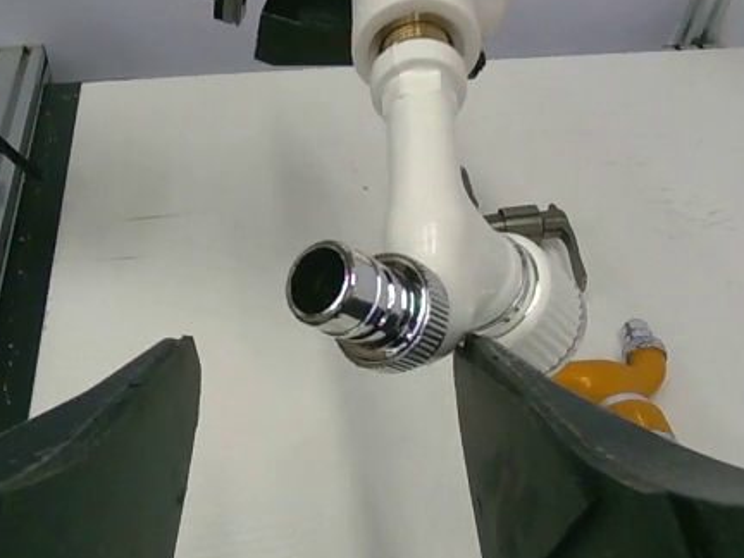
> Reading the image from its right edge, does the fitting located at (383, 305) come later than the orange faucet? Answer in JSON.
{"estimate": "yes"}
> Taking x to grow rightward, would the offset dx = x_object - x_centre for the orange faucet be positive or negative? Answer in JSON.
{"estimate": "positive"}
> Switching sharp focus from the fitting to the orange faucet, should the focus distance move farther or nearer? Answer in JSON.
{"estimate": "farther"}
